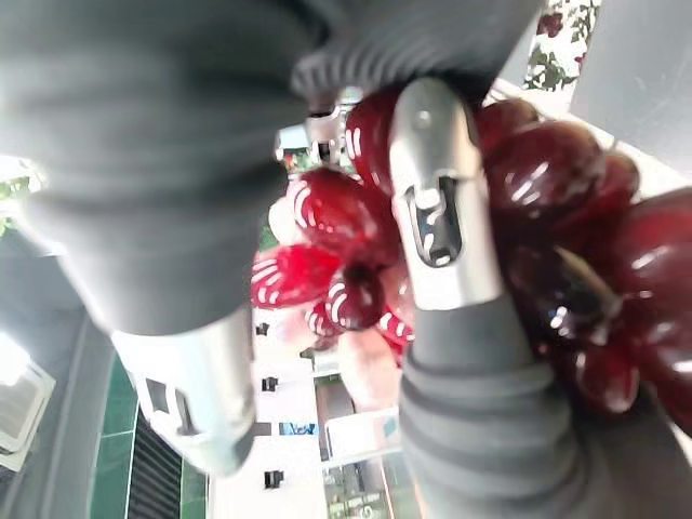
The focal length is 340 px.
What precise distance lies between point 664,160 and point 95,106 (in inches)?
18.29

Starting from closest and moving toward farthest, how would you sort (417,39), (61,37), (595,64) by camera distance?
1. (61,37)
2. (417,39)
3. (595,64)

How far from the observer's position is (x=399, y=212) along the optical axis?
0.088 metres

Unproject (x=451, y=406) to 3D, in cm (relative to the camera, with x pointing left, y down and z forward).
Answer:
(-2.7, 2.9, 7.7)

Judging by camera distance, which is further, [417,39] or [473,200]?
[473,200]

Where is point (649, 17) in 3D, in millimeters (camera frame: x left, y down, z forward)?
(-304, -246, 315)

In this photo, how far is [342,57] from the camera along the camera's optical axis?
0.213 feet

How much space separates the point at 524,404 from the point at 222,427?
7.1 cm

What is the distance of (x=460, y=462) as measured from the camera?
0.240 ft

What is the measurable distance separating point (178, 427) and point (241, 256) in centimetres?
4.7

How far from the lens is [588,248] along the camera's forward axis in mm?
101

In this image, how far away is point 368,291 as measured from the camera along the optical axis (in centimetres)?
10.8

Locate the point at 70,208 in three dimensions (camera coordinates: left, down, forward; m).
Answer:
(0.040, -0.011, 0.053)

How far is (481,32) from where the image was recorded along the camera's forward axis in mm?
64

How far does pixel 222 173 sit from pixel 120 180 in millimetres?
15

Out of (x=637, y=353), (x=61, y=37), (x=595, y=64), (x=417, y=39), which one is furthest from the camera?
(x=595, y=64)

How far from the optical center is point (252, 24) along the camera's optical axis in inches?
1.83

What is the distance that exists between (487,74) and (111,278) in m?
0.087

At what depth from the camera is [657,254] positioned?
3.36 inches

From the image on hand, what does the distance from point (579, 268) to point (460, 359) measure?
4.2 centimetres

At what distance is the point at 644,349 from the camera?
3.29 inches

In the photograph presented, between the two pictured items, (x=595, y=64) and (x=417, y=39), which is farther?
(x=595, y=64)

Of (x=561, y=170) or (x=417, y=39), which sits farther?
(x=561, y=170)
